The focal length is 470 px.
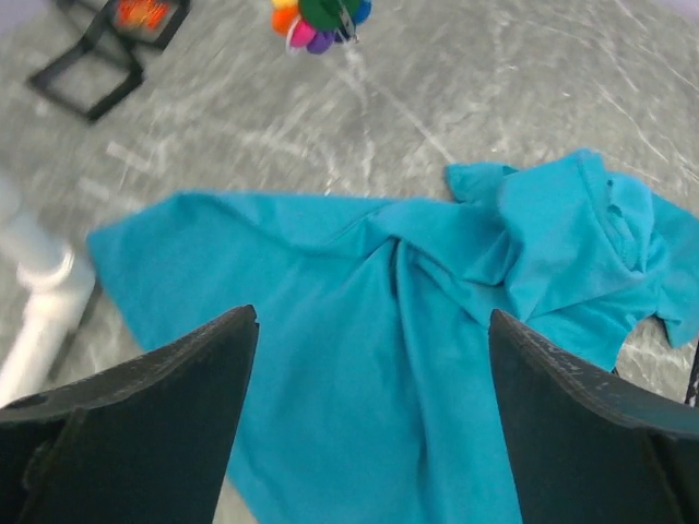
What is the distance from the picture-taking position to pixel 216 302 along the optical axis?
373mm

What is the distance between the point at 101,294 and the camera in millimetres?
372

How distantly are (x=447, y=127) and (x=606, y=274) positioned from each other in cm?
22.5

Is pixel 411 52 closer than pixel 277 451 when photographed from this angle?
No

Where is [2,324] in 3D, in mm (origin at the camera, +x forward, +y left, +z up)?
(357, 247, -45)

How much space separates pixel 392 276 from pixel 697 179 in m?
0.383

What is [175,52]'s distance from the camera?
1.591ft

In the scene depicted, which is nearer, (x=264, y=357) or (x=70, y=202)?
(x=264, y=357)

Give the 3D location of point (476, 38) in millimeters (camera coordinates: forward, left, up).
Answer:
(544, -151, 264)

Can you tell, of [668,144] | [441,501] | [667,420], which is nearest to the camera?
[667,420]

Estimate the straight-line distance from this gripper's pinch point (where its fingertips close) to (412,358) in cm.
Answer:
19.8

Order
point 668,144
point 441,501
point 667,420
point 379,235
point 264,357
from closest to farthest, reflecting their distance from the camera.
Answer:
point 667,420, point 441,501, point 264,357, point 379,235, point 668,144

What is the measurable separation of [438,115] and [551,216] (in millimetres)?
213

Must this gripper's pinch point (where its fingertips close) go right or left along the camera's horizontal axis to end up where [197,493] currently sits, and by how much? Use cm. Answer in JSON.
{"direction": "left", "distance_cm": 4.1}

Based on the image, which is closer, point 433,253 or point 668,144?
point 433,253

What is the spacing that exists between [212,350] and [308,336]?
0.800 feet

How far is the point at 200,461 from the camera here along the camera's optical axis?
0.109m

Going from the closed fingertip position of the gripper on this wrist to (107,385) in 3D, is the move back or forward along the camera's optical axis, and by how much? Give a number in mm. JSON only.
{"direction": "back", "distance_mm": 60}

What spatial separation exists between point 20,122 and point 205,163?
0.161 meters

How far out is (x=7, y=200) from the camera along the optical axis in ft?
0.882

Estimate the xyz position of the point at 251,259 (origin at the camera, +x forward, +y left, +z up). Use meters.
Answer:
(0.391, 0.078, 0.002)

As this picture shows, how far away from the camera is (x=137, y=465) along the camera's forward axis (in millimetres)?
83

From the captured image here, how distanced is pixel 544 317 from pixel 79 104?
1.485 feet

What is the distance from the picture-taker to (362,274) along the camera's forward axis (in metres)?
0.369

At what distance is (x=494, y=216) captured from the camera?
41.0cm

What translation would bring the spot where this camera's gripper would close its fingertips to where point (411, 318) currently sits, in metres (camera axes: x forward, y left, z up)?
(0.200, -0.039, -0.023)

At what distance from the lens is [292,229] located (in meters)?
0.400
